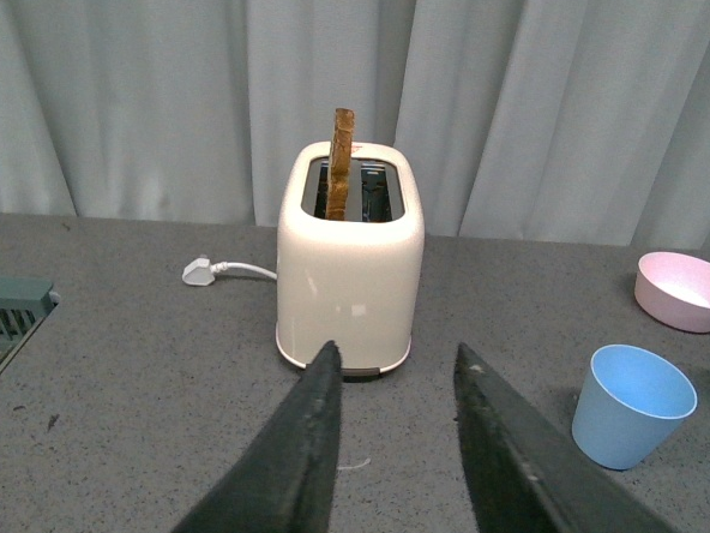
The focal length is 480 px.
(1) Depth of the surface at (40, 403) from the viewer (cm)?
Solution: 41.3 cm
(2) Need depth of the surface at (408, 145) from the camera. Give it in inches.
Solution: 24.6 in
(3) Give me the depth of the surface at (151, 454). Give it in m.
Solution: 0.378 m
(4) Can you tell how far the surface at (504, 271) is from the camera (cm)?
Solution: 65.0 cm
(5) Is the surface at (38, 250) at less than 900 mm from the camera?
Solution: Yes
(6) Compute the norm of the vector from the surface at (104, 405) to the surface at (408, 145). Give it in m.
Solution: 0.454 m
